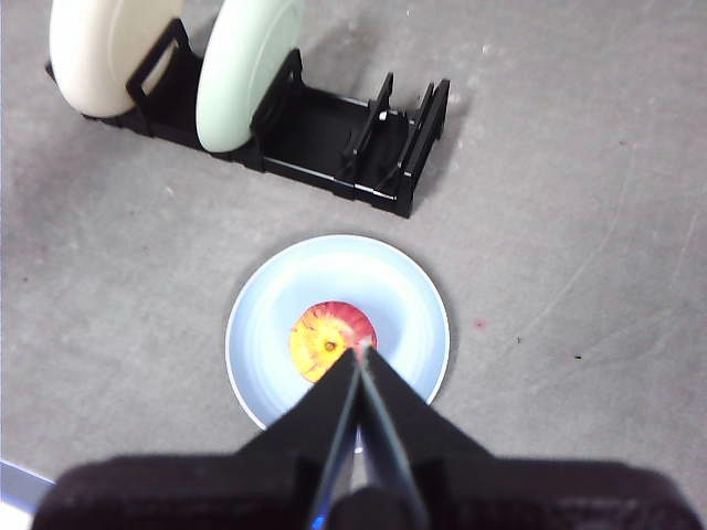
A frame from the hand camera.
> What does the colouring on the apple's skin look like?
It is a blend of red and yellow with streaks running between the two colours.
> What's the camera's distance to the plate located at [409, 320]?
468 mm.
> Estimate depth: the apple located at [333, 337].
402 mm.
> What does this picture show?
A gripper reaches over a pale blue plate holding a red and yellow apple, with a black rack holding two more plates nearby.
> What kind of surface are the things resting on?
A flat, scuffed grey surface
